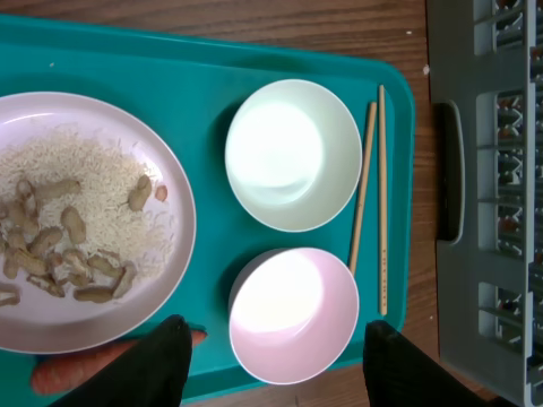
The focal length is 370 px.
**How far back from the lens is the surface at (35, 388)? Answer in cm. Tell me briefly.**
The surface at (35, 388) sits 26.2 centimetres from the camera.

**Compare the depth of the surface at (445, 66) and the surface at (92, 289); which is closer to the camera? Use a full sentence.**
Checking the surface at (445, 66) against the surface at (92, 289), the one with less depth is the surface at (92, 289).

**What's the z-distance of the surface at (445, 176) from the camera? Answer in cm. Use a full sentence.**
Seen from the camera, the surface at (445, 176) lies at a depth of 41.1 centimetres.

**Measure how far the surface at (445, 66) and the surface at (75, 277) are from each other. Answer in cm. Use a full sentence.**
Measured point to point, the surface at (445, 66) and the surface at (75, 277) are 39.0 centimetres apart.

